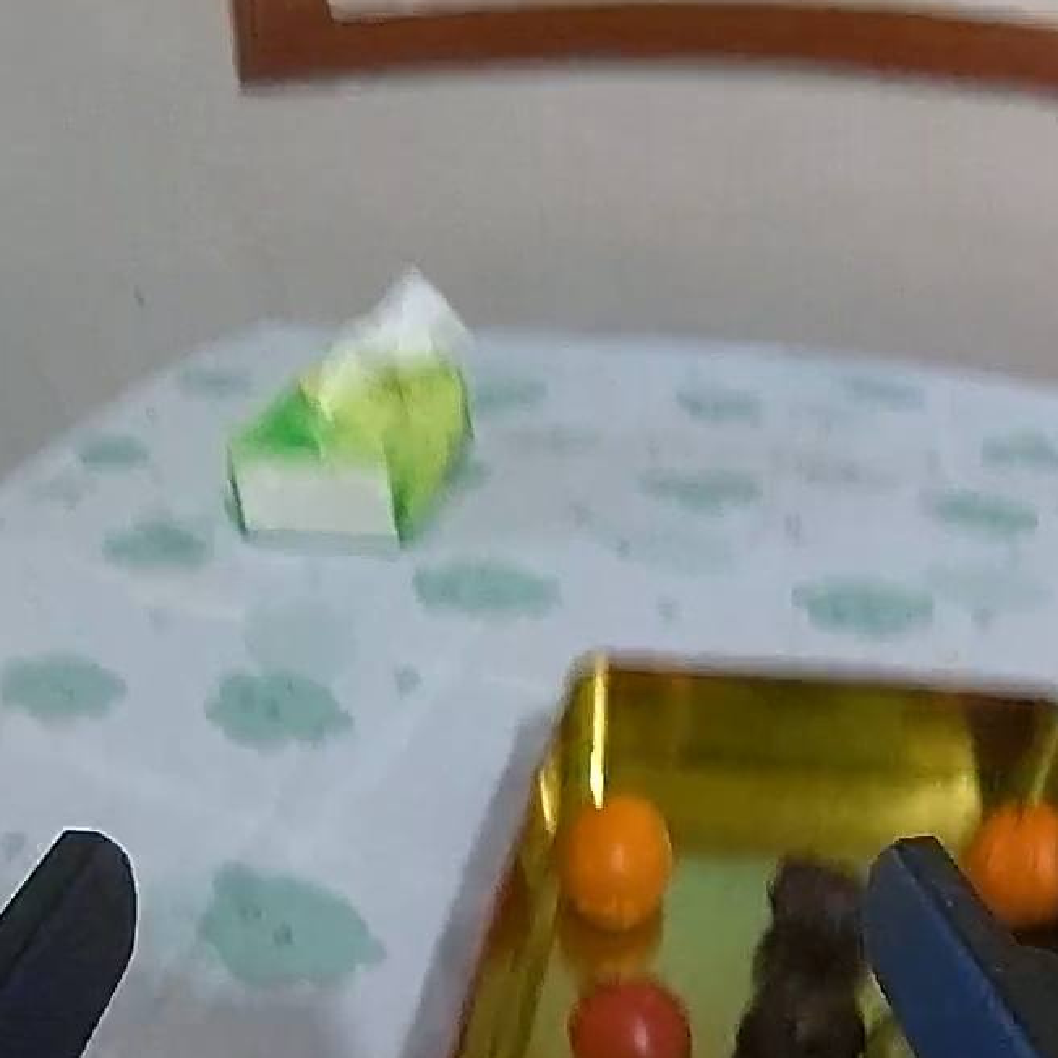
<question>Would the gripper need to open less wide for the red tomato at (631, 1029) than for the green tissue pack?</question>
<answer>Yes.</answer>
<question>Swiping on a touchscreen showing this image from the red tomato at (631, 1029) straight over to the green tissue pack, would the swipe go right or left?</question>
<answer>Left.</answer>
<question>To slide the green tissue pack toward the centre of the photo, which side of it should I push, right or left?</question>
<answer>Left.</answer>
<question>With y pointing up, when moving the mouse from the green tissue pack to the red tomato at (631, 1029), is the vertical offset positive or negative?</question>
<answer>Negative.</answer>
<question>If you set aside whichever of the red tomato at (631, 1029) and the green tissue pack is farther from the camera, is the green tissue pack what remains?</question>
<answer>No.</answer>
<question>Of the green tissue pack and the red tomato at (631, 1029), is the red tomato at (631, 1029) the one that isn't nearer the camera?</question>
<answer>No.</answer>
